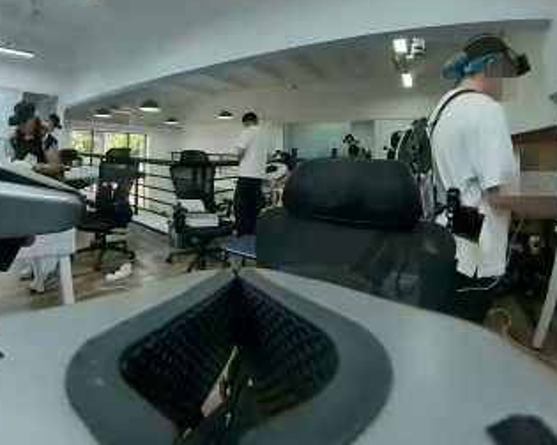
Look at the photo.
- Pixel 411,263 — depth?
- 0.66 meters
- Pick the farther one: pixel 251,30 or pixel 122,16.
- pixel 122,16
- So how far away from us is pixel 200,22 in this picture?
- 2.52 meters
